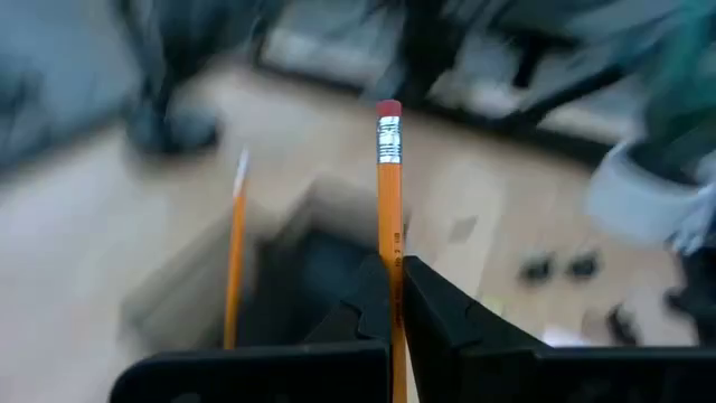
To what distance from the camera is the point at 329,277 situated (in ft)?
1.157

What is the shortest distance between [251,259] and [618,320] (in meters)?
0.351

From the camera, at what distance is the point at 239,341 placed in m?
0.300

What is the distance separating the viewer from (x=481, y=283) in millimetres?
352

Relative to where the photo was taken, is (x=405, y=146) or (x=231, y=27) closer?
(x=231, y=27)

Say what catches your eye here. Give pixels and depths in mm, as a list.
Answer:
- orange pencil [389, 213]: 101 mm

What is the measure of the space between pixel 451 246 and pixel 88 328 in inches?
13.48

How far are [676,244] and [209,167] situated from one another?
0.556 metres

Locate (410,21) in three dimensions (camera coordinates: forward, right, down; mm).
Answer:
(484, 66, -247)

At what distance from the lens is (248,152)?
0.502 m

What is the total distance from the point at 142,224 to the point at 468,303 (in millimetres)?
413

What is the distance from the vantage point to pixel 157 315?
315mm

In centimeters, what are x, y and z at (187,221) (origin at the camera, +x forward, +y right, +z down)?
(40.1, -19.3, 1.7)

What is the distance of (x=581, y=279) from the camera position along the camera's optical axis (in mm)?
361

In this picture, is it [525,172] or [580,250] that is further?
[525,172]

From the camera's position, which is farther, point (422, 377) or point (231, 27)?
point (231, 27)

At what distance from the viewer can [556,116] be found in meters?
0.583

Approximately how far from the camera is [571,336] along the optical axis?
1.032 ft
